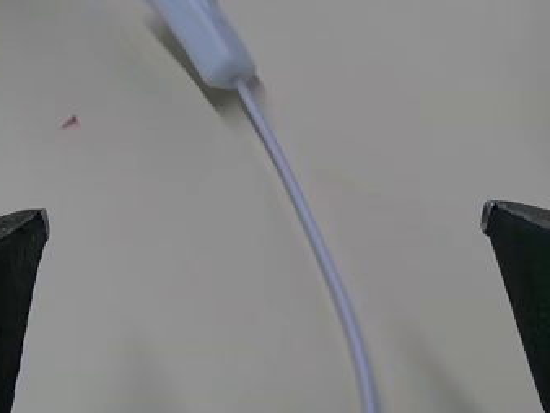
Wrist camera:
**distance camera the spot at pixel (272, 412)
Give it in metres. Format: JSON**
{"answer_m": 0.174}

**Need depth of the spot at pixel (12, 18) from the camera. Give it in metres. Format: JSON**
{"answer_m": 0.242}

**what is distance of the spot at pixel (368, 368) to the camera
Give it in metres. Format: JSON**
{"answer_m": 0.185}

